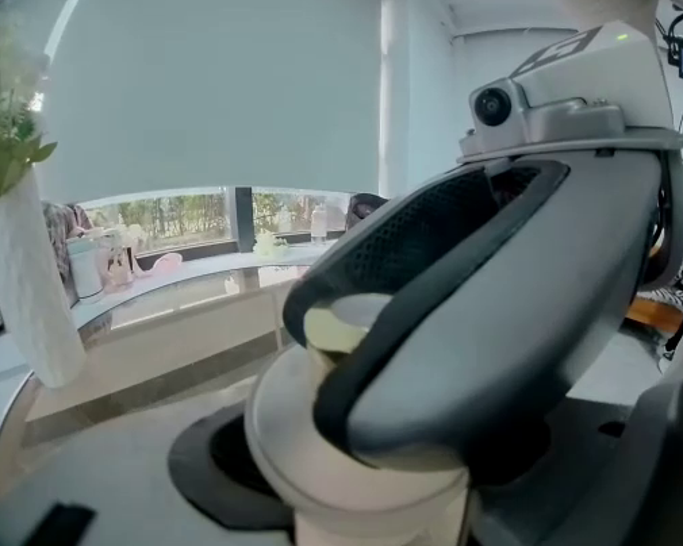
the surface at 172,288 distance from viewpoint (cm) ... 36.1
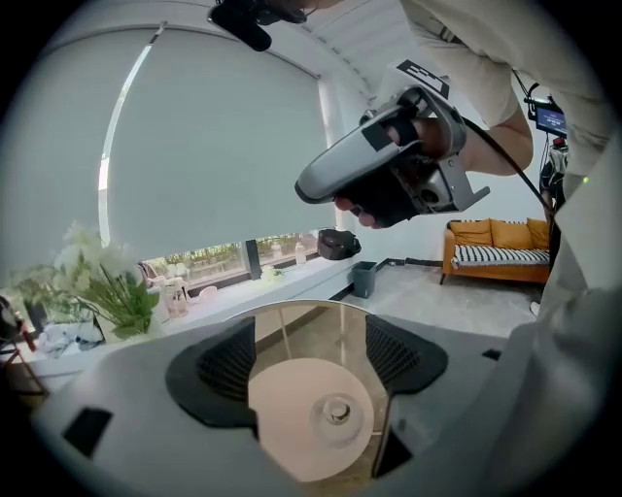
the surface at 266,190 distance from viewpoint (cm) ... 97.1
